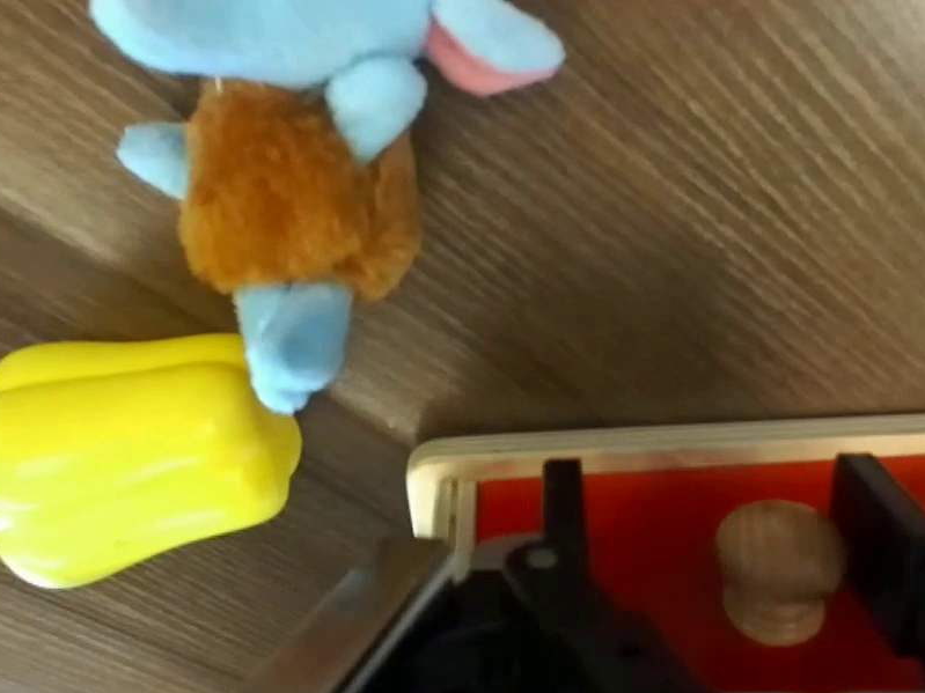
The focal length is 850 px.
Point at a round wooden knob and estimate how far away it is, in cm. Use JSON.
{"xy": [778, 568], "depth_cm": 15.5}
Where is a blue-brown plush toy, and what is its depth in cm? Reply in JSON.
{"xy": [286, 198], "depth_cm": 13.8}
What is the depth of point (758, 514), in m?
0.165
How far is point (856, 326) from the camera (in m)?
0.194
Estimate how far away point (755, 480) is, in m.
0.194
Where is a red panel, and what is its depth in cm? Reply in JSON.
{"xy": [659, 520], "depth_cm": 18.4}
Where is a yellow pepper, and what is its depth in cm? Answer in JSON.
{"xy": [126, 456], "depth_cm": 16.2}
